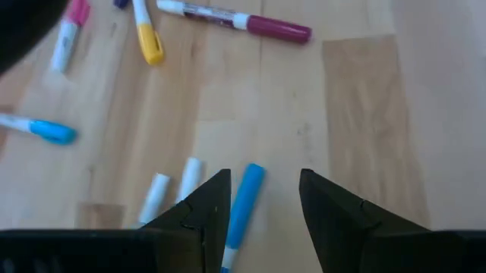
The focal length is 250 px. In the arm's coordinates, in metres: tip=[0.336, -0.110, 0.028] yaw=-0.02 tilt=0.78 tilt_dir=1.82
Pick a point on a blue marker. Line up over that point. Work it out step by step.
Blue marker: at (244, 199)
Going straight down, the gripper lands at: (278, 195)
Gap right in the image ~ -0.018 m
Gap up in the image ~ -0.002 m
Image right, in the arm's axes = (cos(yaw), sin(yaw)) = (cos(-0.02), sin(-0.02)) = (1.000, -0.020)
Image up, in the arm's axes = (-sin(yaw), cos(yaw)) = (0.020, 1.000)
Move = gap right * image right + gap up * image up = -0.018 * (1.000, -0.020) + (-0.002) * (0.020, 1.000) = (-0.018, -0.002) m
Target = tip + move = (0.336, -0.110) + (-0.018, -0.002) = (0.318, -0.112) m
Length of the move = sqrt((-0.018)**2 + (-0.002)**2) = 0.018 m
Lined up before moving (within 0.02 m)? 0.018 < 0.02, so yes
